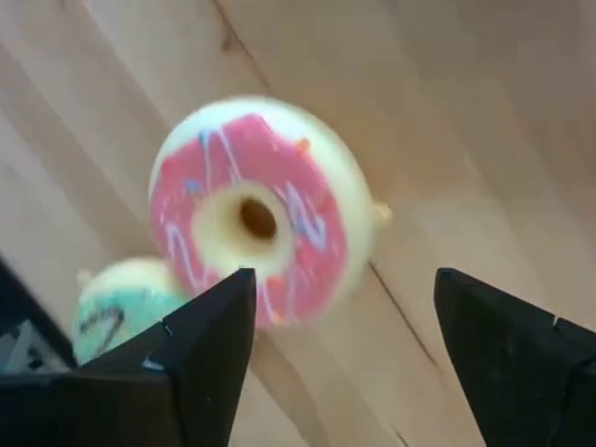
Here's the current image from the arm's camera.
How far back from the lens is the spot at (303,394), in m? 0.199 m
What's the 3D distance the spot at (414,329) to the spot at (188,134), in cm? 11.6 cm
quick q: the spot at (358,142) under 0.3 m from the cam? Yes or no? Yes
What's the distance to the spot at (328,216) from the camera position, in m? 0.129 m
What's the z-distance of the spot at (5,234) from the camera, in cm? 21.9 cm
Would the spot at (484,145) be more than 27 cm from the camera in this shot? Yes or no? No
